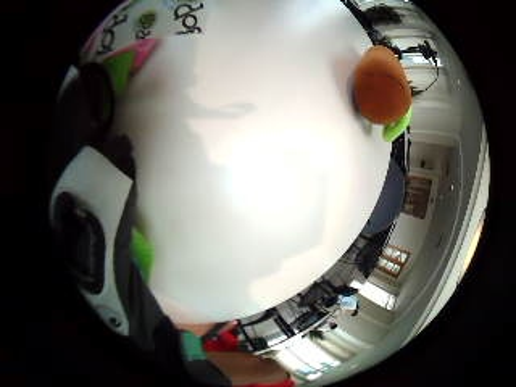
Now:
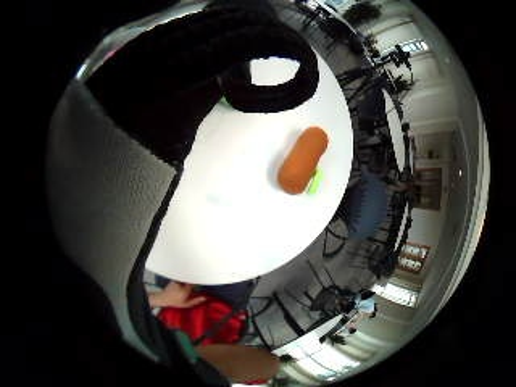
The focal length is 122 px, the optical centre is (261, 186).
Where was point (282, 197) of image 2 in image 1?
[354, 129]
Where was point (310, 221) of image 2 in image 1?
[371, 191]
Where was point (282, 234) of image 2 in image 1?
[346, 208]
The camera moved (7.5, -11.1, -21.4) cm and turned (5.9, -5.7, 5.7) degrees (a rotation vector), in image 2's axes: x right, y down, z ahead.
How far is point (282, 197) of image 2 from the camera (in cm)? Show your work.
In image 1: (354, 129)
Lens distortion: too large to triangulate
Estimated depth ~ 34.2 cm
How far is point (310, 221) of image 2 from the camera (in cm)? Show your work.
In image 1: (371, 191)
Lens distortion: too large to triangulate
Estimated depth ~ 37.8 cm
